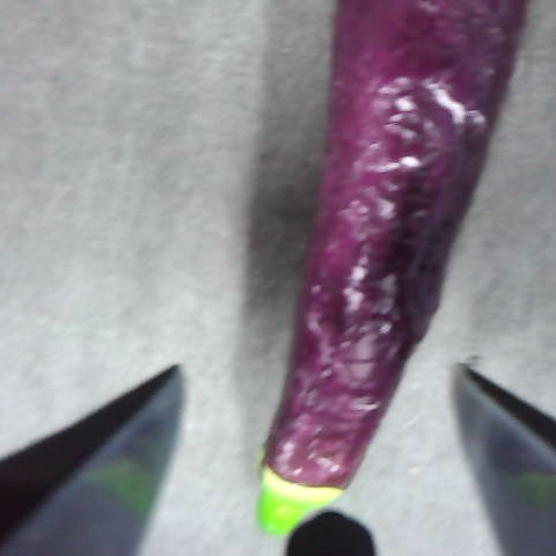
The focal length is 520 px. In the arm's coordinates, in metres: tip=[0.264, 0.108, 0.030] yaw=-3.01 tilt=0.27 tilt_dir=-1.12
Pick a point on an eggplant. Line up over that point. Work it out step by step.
Eggplant: pixel (423, 68)
Where the gripper would land: (322, 377)
Error right in the picture ~ 0.022 m
Error up in the picture ~ 0.072 m
Picture right, in the arm's axes = (cos(yaw), sin(yaw)) = (cos(-3.01), sin(-3.01)) = (-0.991, -0.131)
Picture up, in the arm's axes = (-sin(yaw), cos(yaw)) = (0.131, -0.991)
Move = error right * picture right + error up * picture up = 0.022 * (-0.991, -0.131) + 0.072 * (0.131, -0.991) = (-0.012, -0.074) m
New position = tip + move = (0.264, 0.108) + (-0.012, -0.074) = (0.252, 0.034) m
Distance to move = sqrt((-0.012)**2 + (-0.074)**2) = 0.075 m
Lined up before the move (within 0.02 m)? 0.075 >= 0.02, so no
